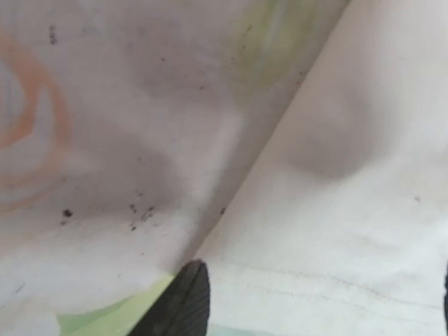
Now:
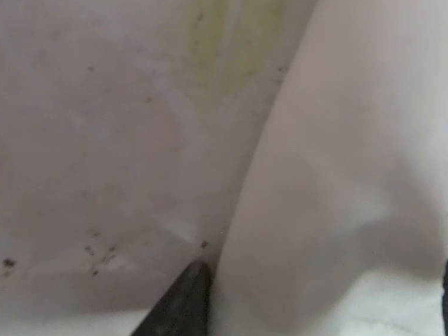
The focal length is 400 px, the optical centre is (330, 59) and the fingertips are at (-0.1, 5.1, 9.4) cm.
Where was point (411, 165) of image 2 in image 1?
[391, 155]
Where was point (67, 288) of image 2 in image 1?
[108, 240]
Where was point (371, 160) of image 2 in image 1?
[359, 151]
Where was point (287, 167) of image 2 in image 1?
[295, 149]
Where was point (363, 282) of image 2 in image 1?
[344, 248]
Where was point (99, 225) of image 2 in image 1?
[144, 187]
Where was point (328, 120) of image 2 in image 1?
[331, 116]
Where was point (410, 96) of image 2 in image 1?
[394, 103]
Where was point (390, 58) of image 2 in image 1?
[382, 72]
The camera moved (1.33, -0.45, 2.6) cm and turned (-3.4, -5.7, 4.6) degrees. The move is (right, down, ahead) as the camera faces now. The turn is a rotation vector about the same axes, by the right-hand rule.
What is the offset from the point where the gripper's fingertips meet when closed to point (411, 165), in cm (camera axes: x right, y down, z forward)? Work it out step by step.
Match in image 1: (391, 155)
Lens distortion: small
With the camera's turn undone = (391, 155) rotated by (3.4, 5.7, -4.6) degrees = (438, 125)
Disparity in y = 125 - 165 = -40 px
Pixels from centre = 125 - 59 = 66 px
Depth = (focal length · move down - pixels from centre · move ahead) / disparity = (400 · (-0.45) - 66 · 2.6) / (-40) = (-180 - 171.6) / (-40) = -351.6 / (-40) = 8.8 cm
Right of the camera = (x - centre x) · depth / focal length = (411 - 330) · 8.8 / 400 = 1.8 cm
Down from the camera = (y - centre y) · depth / focal length = (165 - 59) · 8.8 / 400 = 2.3 cm
Offset = (right, down, depth) - fingertips = (1.8, 2.3, 8.8) - (-0.1, 5.1, 9.4) = (1.9, -2.8, -0.6) cm
Between the fingers? no
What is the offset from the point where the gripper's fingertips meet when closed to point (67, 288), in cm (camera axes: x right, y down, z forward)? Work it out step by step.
Match in image 1: (108, 240)
Lens distortion: small
With the camera's turn undone = (108, 240) rotated by (3.4, 5.7, -4.6) degrees = (175, 219)
Disparity in x = 175 - 67 = 108 px
Pixels from centre = 175 - 330 = -155 px
Depth = (focal length · move right - pixels from centre · move ahead) / disparity = (400 · 1.33 - (-155) · 2.6) / 108 = (532 - (-403)) / 108 = 935 / 108 = 8.7 cm
Right of the camera ≈ -5.7 cm
Down from the camera ≈ 4.7 cm
Offset = (right, down, depth) - fingertips = (-5.7, 4.7, 8.7) - (-0.1, 5.1, 9.4) = (-5.6, -0.4, -0.7) cm
Between the fingers? no
